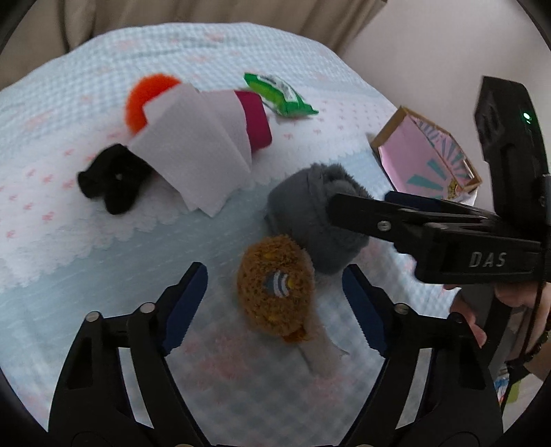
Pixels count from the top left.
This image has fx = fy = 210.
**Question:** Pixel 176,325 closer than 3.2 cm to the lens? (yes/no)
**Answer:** No.

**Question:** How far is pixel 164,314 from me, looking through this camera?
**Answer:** 6.9 cm.

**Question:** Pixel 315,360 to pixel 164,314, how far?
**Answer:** 14.3 cm.

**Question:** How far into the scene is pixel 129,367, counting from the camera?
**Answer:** 9.6 cm.

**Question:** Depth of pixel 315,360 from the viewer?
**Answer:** 15.0 cm.

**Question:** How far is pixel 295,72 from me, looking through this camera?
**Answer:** 43.6 cm.

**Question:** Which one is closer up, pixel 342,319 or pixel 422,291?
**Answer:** Pixel 342,319.

